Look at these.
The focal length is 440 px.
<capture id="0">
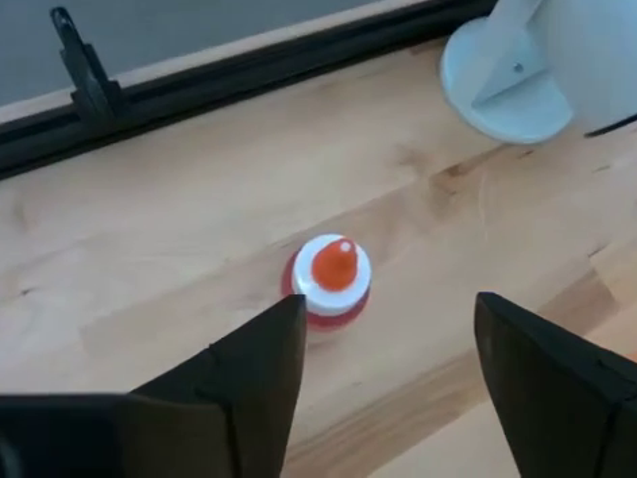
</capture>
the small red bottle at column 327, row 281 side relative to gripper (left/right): left
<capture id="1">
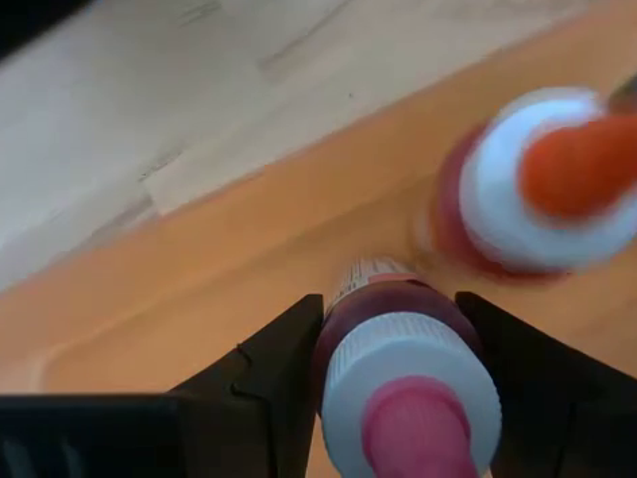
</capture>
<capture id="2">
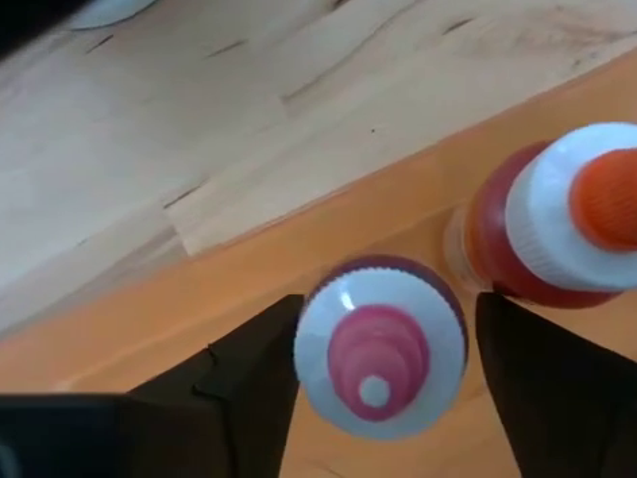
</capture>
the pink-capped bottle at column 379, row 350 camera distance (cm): 6.7
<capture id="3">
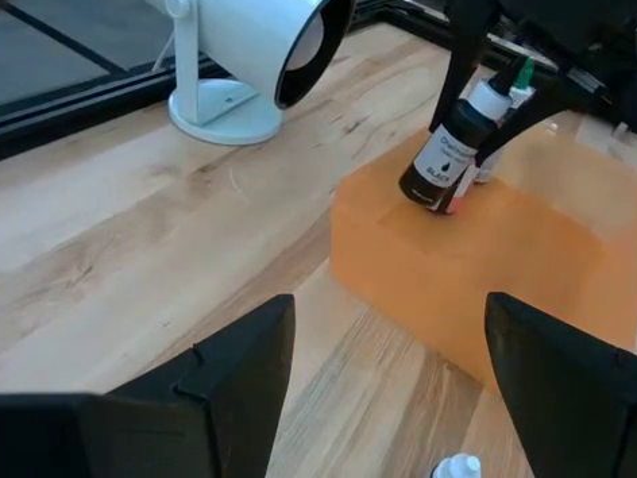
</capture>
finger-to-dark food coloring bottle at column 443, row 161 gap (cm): 22.6
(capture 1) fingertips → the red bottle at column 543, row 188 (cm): 5.1
